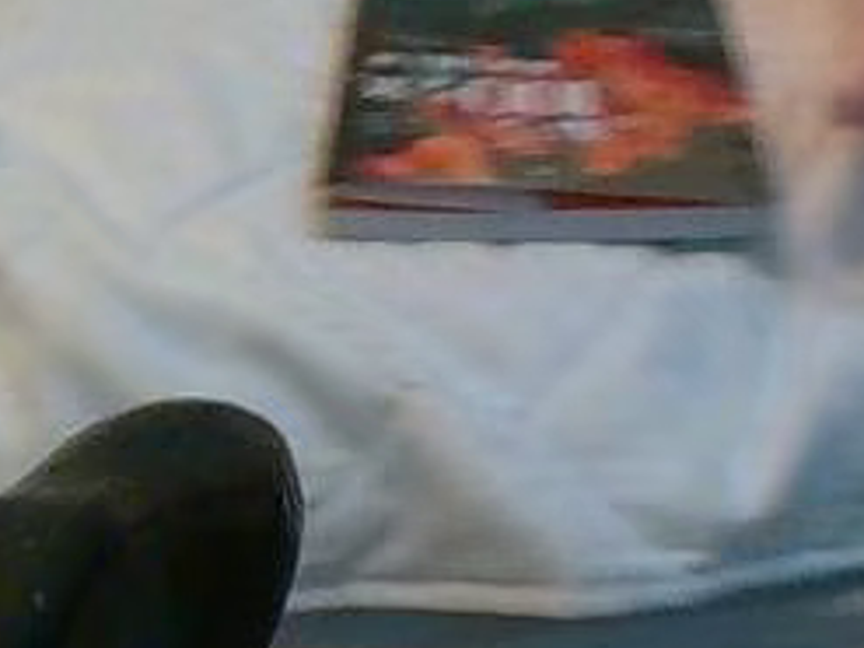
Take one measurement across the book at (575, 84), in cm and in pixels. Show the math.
True span ≈ 13.9 cm
Edge pixels: (341, 84), (743, 84)
Apparent span = 743 - 341 = 402 px
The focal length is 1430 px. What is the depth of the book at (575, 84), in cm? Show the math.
Depth = focal length · true span / apparent span = 1430 · 13.9 / 402 = 49.4 cm
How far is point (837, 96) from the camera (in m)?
0.434
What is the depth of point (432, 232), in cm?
42.9
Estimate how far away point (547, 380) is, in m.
0.412
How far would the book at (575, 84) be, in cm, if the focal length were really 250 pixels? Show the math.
Depth = focal length · true span / apparent span = 250 · 13.9 / 402 = 8.6 cm
